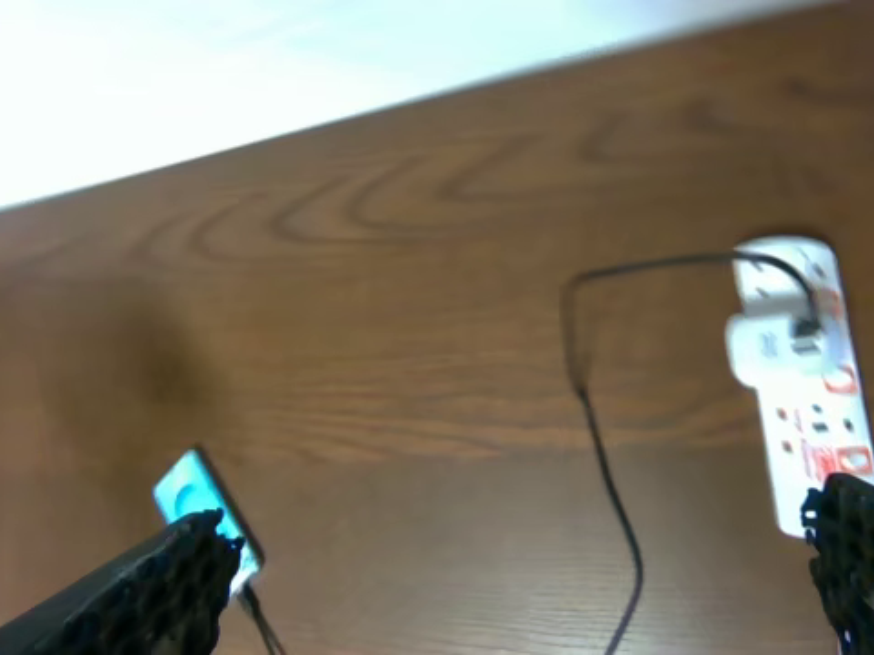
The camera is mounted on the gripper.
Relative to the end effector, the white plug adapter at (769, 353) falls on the right.
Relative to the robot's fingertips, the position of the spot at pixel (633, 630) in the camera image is lower.
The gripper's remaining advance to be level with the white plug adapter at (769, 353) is 27.5cm.
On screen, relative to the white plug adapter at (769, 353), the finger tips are lower.
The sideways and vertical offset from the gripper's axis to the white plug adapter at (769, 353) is 17.9cm to the right and 10.8cm down.
